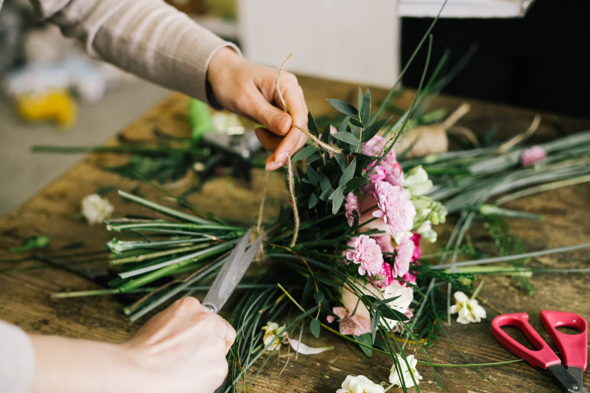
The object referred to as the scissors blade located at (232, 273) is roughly 9 cm long.
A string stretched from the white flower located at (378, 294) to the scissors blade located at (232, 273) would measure 15 cm.
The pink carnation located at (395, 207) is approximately 5 cm in width.
